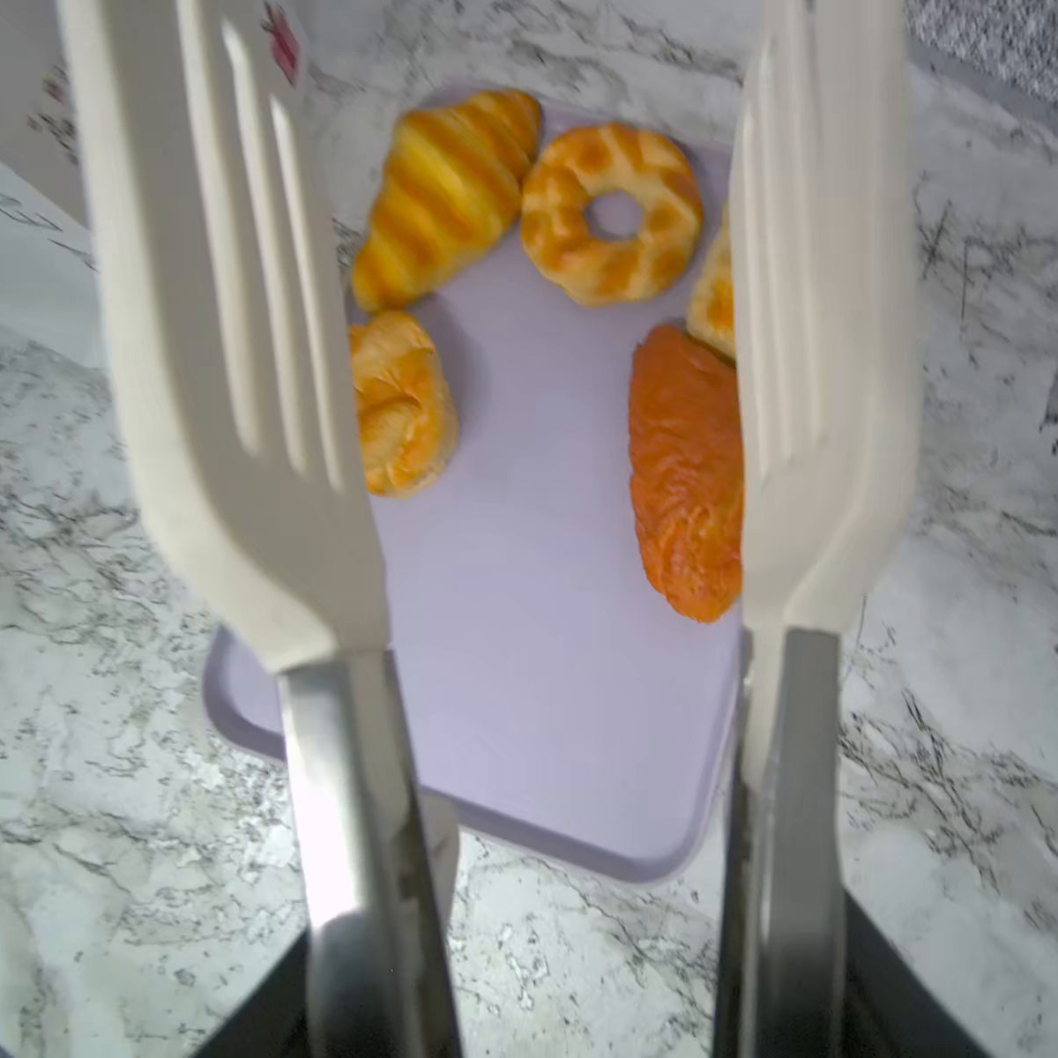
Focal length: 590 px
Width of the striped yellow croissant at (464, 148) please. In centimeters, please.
7.1 cm
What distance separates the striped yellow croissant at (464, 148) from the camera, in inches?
12.5 in
